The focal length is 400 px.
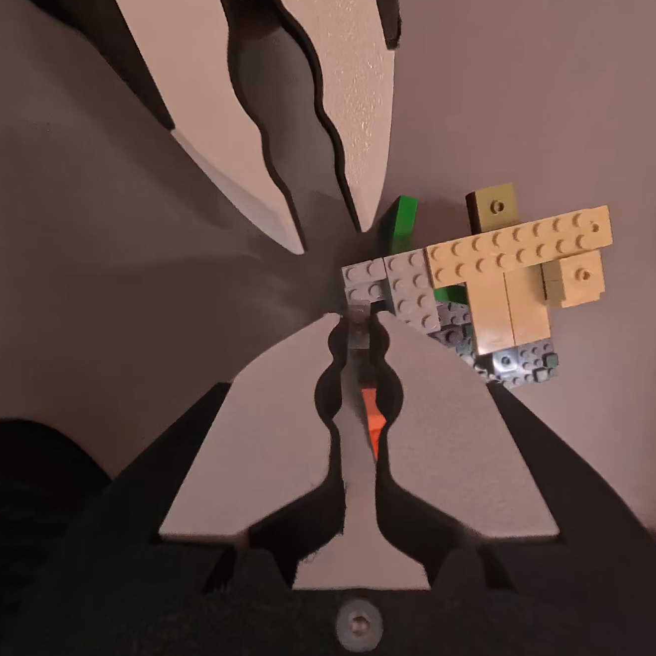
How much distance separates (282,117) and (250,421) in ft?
0.66

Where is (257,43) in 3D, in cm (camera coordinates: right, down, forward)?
(-3.7, -15.4, 22.9)

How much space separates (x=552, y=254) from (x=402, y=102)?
140mm

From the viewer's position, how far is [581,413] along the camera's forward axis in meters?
0.25

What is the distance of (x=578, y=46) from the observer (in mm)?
233

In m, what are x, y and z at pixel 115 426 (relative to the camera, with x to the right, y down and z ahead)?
(-0.124, 0.060, 0.245)

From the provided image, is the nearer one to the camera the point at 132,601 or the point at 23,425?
the point at 132,601

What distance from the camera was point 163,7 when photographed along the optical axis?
116 millimetres

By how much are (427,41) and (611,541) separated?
10.31 inches

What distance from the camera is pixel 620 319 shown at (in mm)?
249

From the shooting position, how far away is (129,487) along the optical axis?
2.87 inches

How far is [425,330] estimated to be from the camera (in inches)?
5.99

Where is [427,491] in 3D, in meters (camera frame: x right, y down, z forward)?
(0.018, 0.029, 0.068)

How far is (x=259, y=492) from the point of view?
7.0 centimetres

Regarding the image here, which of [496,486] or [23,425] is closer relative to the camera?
[496,486]

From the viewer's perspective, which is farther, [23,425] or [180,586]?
[23,425]

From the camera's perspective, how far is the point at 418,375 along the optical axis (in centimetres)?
9.6

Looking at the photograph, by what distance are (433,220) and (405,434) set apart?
18.9 cm

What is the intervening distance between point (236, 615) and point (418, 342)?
0.250 ft

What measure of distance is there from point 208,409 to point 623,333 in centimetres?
27.5

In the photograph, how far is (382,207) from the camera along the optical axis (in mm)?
238
